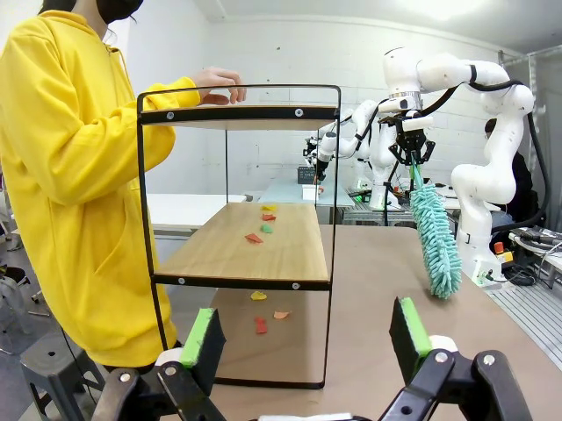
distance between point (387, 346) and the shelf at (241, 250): 0.27 m
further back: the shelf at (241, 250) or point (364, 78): point (364, 78)
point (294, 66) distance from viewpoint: 3.26 m
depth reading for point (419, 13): 2.71 m
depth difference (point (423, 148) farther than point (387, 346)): 0.35 m
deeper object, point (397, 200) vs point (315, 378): point (397, 200)
